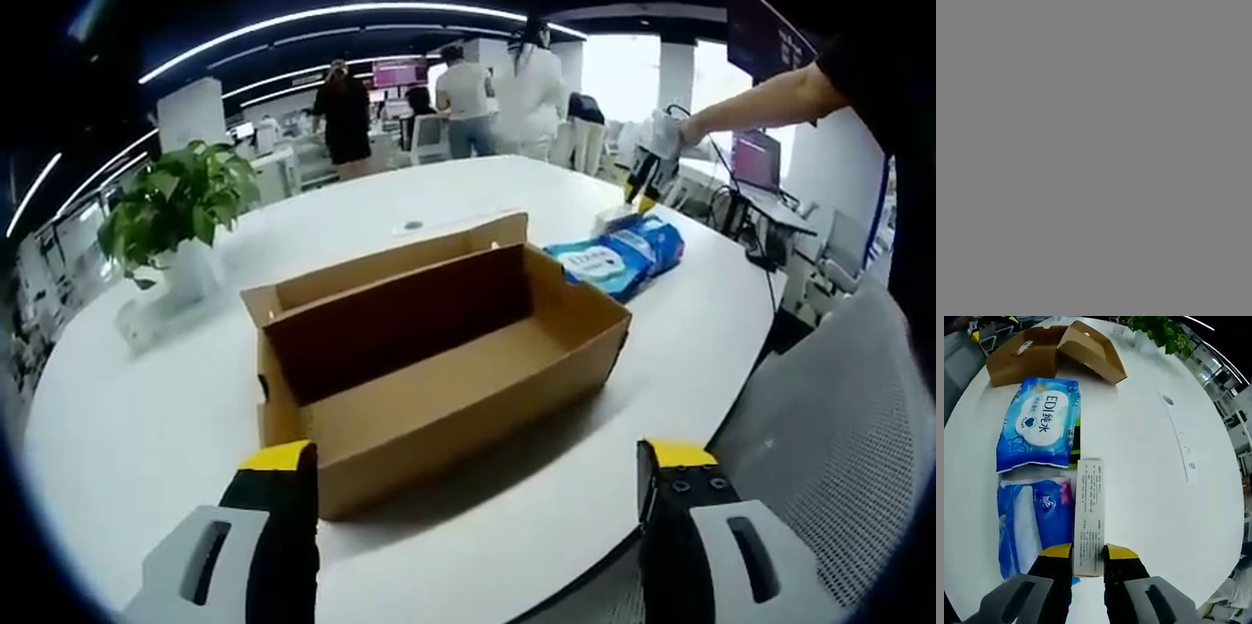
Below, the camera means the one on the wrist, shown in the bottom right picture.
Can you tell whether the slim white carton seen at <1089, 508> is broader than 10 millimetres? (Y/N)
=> Y
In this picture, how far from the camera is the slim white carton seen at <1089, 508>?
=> About 0.128 metres
